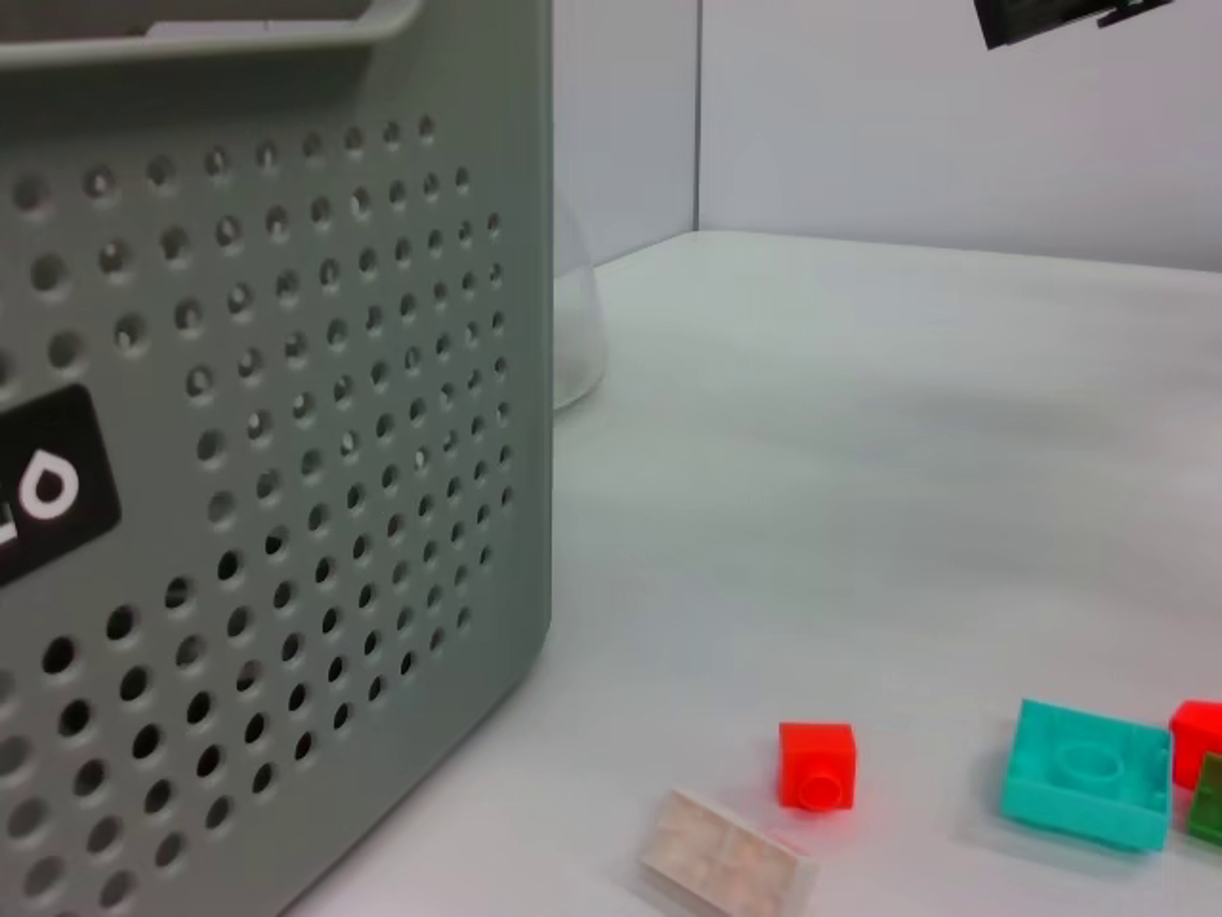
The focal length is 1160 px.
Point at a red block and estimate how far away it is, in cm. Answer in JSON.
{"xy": [816, 765], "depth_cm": 24.8}
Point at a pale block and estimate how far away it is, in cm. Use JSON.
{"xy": [726, 853], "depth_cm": 22.5}
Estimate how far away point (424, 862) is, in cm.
23.9
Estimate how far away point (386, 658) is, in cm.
22.8
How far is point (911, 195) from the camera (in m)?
0.78
